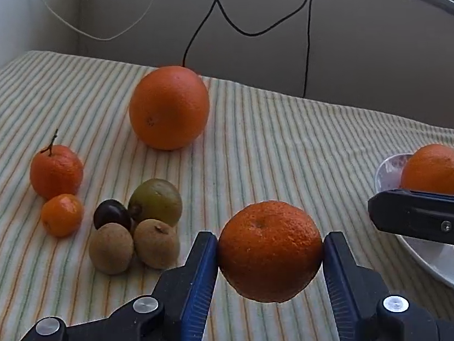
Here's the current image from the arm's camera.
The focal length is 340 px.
Quick check: is the tangerine more than 0.02 m wide?
A) No
B) Yes
B) Yes
If the robot picked up the green fruit seen at column 156, row 201 and carried it to the tangerine, would that object end up farther from the camera or closer to it than where it started?
A) closer
B) farther
A) closer
To bring the tangerine to the green fruit seen at column 156, row 201, is the motion to the right or to the left in the image?
A) left
B) right
A) left
which way does the tangerine need to move to get to the dark plum? left or right?
A) right
B) left
B) left
Measured from the camera, is the dark plum farther or closer than the tangerine?
A) farther
B) closer
A) farther
